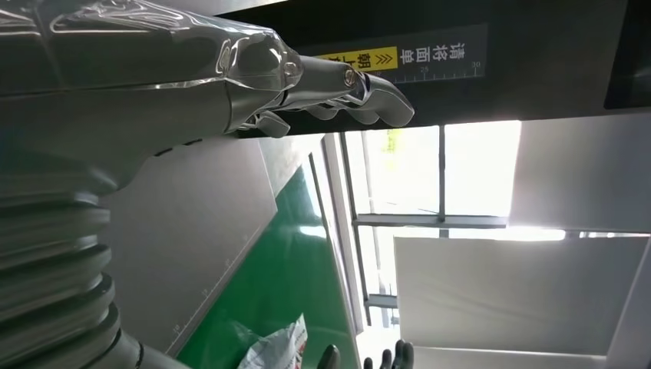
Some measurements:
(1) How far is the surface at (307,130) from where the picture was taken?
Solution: 0.456 m
